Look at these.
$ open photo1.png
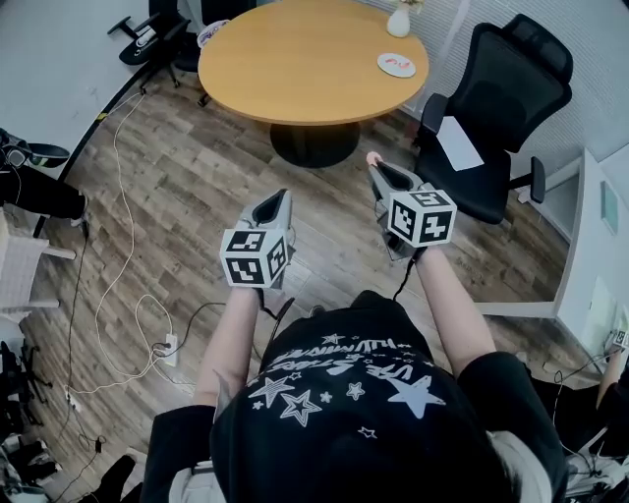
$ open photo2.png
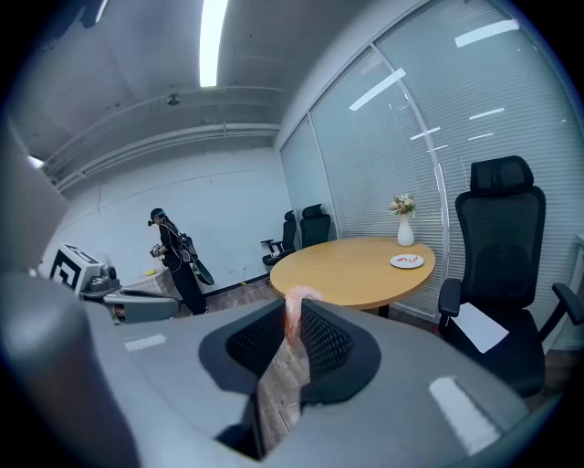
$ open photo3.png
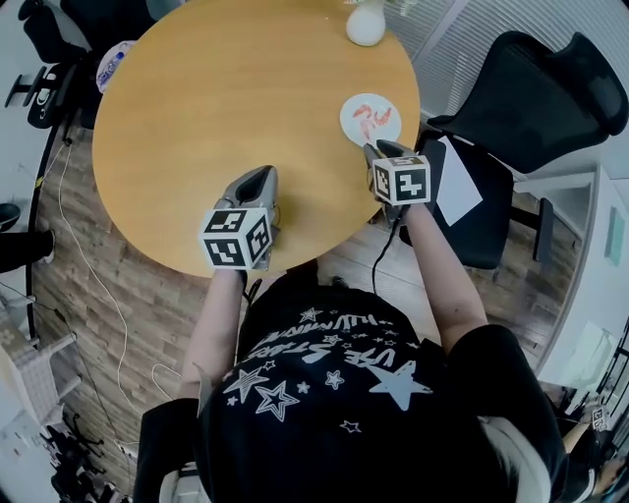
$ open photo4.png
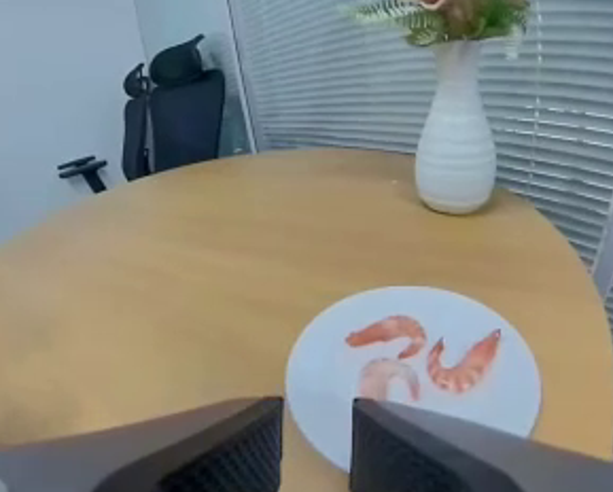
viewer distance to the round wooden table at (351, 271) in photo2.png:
61.0 centimeters
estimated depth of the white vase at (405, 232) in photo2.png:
68.9 centimeters
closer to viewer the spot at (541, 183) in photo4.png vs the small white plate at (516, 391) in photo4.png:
The small white plate at (516, 391) in photo4.png
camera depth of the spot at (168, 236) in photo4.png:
43.4 centimeters
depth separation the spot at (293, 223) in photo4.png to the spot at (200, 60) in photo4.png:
63.8 centimeters
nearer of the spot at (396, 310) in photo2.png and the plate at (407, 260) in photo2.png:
The plate at (407, 260) in photo2.png
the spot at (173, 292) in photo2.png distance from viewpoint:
156.9 centimeters
